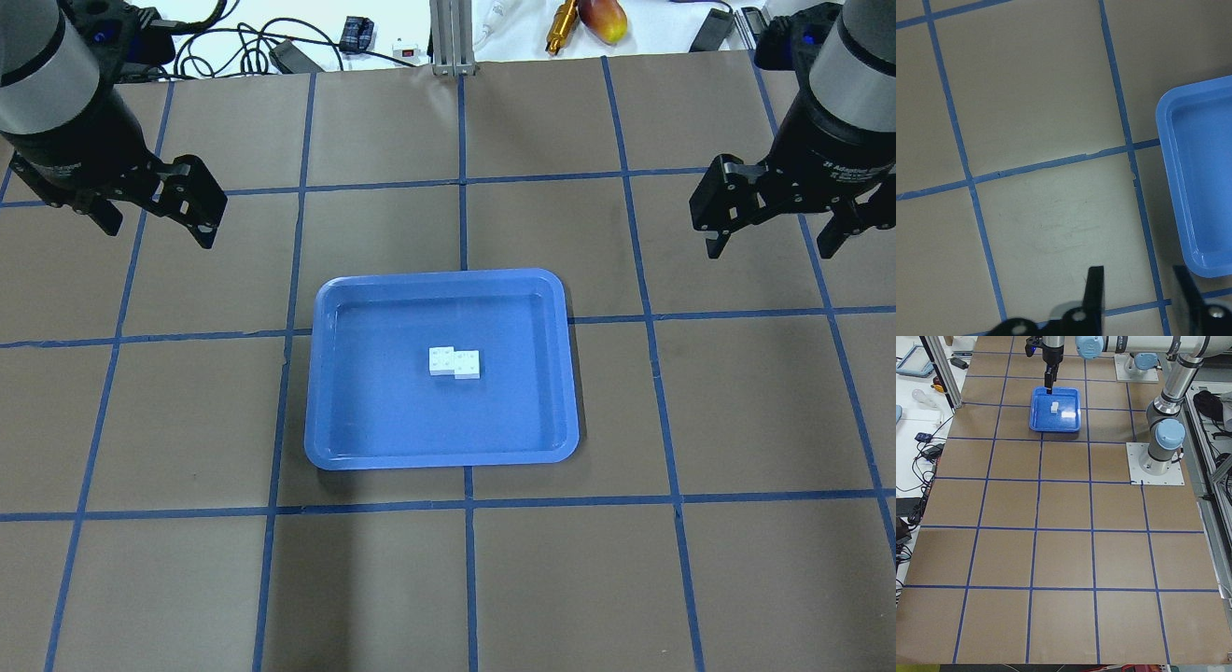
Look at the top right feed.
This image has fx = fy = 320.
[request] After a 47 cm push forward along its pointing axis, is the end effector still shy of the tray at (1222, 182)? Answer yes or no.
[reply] No
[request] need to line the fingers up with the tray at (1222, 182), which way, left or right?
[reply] Compared with the jaws, the tray at (1222, 182) is off to the right.
